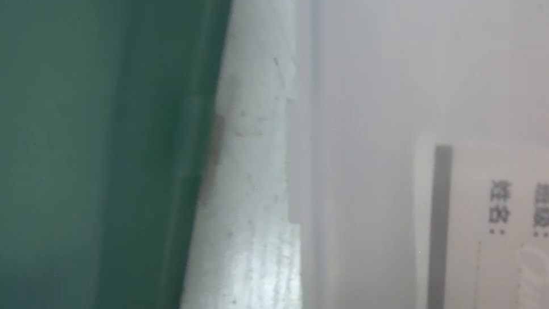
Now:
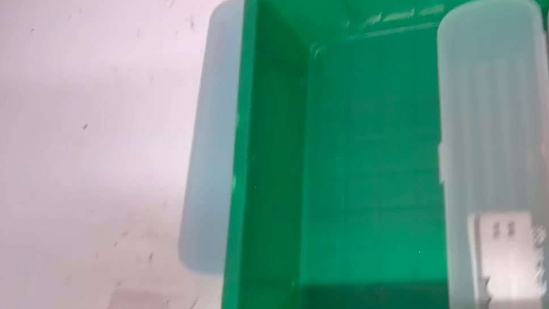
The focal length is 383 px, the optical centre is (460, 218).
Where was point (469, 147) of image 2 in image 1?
out of view
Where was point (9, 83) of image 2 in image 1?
out of view
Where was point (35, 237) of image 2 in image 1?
out of view
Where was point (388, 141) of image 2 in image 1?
out of view
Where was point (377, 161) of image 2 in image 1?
out of view
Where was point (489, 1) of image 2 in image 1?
out of view
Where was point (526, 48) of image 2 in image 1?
out of view
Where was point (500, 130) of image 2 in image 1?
out of view
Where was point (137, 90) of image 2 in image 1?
out of view
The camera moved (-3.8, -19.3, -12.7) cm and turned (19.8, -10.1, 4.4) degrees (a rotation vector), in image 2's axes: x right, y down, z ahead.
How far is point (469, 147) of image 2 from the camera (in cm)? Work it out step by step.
Match in image 1: out of view, so can't triangulate
Depth ~ 26.0 cm
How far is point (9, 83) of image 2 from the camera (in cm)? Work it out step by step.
Match in image 1: out of view, so can't triangulate
Depth ~ 37.7 cm
